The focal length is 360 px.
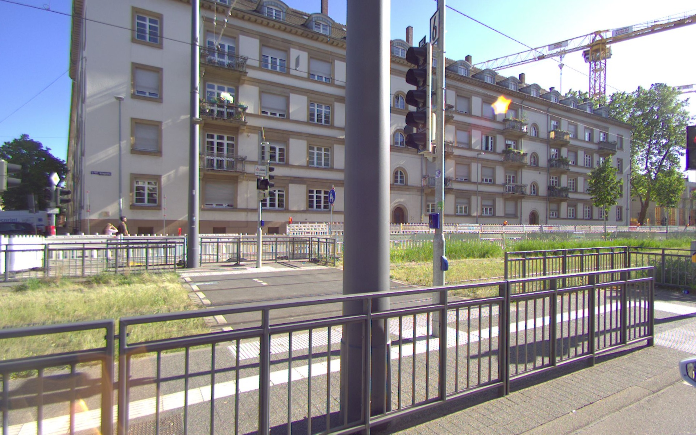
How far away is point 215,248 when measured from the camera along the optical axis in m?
14.7

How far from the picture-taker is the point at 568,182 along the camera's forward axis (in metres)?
44.2

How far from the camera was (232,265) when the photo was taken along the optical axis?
11.9 meters

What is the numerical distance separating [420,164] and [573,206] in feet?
82.2

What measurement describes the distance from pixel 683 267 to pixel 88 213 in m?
25.5

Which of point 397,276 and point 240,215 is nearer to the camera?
point 397,276

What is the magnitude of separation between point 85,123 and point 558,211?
151ft

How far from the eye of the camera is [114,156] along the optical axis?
2062 centimetres

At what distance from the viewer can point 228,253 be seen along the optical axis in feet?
48.9

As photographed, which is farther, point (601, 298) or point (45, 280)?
point (45, 280)

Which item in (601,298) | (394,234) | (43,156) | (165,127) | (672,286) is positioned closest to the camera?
(601,298)

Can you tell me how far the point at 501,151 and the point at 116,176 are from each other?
1343 inches

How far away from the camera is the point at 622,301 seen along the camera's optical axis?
22.0ft

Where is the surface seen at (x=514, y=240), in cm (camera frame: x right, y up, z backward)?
(851, -104, -1848)

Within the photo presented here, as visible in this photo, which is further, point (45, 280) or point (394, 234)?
point (394, 234)

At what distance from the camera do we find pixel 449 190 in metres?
33.8

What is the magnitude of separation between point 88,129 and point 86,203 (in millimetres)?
4010

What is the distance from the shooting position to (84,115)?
65.4ft

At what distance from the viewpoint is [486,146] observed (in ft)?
120

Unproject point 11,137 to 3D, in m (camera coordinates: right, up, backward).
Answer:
(-42.09, 9.85, -44.22)

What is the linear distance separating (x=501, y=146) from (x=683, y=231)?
18443 millimetres

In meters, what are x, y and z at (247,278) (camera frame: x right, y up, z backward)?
(-2.69, -1.48, -9.32)

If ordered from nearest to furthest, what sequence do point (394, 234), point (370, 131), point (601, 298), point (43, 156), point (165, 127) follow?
point (370, 131), point (601, 298), point (394, 234), point (165, 127), point (43, 156)
